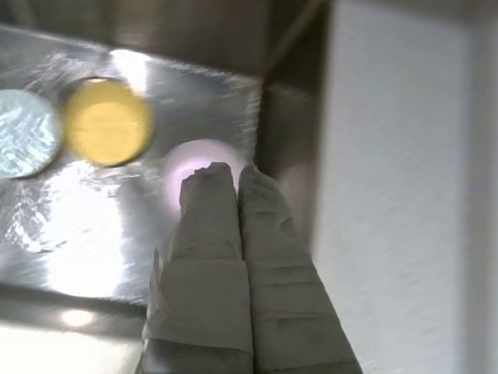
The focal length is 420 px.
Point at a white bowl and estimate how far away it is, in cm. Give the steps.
Location: (11, 133)
Edge pixels: (3, 90), (16, 177)
Apparent size = √((16 - 3)² + (177 - 90)²) = 88 px
True size ≈ 12.6 cm
Distance = focal length × true size / apparent size = 420 × 12.6 / 88 = 60.1 cm
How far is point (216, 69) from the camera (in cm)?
65.4
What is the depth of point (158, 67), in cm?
65.4
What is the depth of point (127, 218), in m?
0.60
